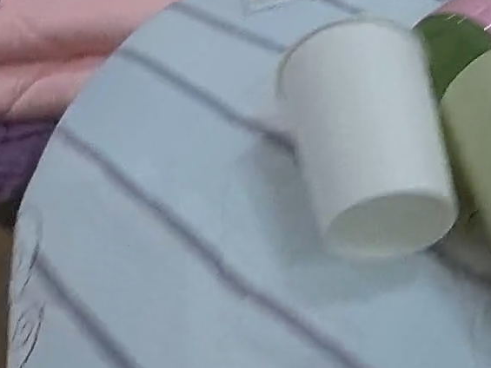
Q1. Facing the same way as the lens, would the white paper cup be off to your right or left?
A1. Right.

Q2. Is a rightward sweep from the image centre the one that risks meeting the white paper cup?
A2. Yes.

